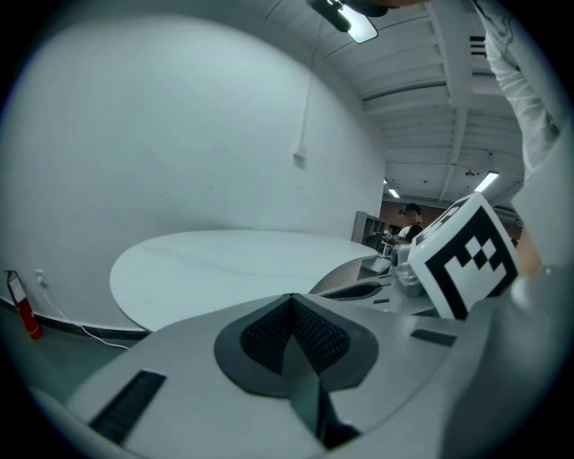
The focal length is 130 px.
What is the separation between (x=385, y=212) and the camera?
477.4 centimetres

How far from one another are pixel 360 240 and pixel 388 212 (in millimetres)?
4638

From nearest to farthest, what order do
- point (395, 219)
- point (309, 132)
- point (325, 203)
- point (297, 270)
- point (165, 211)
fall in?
point (297, 270) < point (165, 211) < point (309, 132) < point (325, 203) < point (395, 219)

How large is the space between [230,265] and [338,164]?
1.24 m

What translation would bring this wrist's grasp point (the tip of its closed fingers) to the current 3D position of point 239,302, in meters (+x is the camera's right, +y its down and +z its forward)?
(-0.087, 0.068, 0.091)

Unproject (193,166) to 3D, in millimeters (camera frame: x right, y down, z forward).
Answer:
(-456, -306, 540)

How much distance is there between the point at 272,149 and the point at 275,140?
6.8 centimetres

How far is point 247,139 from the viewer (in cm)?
65.9

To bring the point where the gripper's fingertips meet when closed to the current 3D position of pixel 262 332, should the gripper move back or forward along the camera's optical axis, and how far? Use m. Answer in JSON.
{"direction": "back", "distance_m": 0.038}

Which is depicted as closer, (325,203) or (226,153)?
(226,153)

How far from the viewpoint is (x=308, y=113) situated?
83.5 cm

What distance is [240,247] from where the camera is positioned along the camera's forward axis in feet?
1.51

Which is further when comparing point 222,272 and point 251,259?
point 251,259

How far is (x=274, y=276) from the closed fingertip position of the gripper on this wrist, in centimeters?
21.2

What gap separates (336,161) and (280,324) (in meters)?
1.32

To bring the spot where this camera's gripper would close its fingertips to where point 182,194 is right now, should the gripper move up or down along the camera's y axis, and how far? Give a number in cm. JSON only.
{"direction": "up", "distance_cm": 22.4}

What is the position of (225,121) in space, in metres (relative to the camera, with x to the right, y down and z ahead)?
(-0.329, -0.572, 0.564)

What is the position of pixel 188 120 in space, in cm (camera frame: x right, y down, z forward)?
(-48.1, -53.1, 46.1)

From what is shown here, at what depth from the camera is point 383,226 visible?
1825mm

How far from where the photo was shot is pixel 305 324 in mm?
85

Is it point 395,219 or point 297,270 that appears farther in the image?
point 395,219

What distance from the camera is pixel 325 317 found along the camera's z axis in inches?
2.79

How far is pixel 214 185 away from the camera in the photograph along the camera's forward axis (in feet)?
2.04

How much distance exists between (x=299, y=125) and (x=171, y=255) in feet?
3.41

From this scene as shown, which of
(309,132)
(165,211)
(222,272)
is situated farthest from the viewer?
(309,132)

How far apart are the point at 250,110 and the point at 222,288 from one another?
0.89 m

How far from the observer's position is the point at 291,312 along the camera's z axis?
10.0 cm
